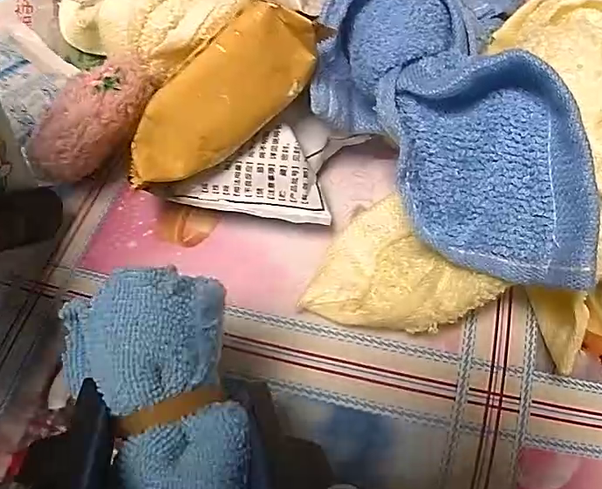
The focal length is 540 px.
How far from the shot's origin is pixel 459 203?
0.145 meters

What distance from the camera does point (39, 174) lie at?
0.175 m

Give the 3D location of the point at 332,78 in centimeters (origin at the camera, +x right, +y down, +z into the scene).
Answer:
(1.2, -5.3, 17.0)

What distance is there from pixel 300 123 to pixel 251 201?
35 millimetres

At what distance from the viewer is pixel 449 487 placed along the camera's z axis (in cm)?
12.7

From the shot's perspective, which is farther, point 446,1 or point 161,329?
point 446,1

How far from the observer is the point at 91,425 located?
9.2 cm

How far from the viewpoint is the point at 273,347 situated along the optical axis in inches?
6.00

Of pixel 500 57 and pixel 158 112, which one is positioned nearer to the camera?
pixel 500 57

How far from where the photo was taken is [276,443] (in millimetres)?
96

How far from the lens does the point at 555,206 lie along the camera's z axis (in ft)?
0.418

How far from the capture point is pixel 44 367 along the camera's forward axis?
5.85 inches

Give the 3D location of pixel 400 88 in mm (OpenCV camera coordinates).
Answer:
(31, -45, 153)

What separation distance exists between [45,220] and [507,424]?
0.490ft

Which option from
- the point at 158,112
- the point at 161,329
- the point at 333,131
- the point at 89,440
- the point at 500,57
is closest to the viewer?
the point at 89,440

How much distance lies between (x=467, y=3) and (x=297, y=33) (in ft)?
0.359

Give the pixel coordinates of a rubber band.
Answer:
[172,410]

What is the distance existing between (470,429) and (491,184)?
65 millimetres
